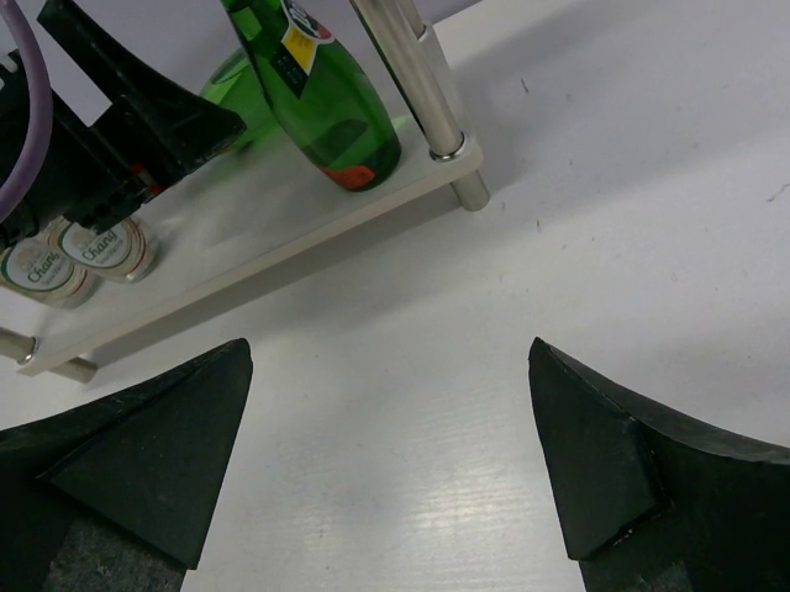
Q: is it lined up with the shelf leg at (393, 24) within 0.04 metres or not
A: yes
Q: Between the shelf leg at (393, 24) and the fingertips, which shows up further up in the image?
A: In the image, the shelf leg at (393, 24) appears further up.
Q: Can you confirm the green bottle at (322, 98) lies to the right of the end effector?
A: no
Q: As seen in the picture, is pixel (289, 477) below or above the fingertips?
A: Pixel (289, 477) appears below the fingertips in the picture.
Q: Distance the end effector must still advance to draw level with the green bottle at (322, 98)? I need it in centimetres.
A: 21.1 centimetres along the approach axis.
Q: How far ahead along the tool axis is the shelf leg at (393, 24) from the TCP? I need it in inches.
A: Approximately 7.9 inches.
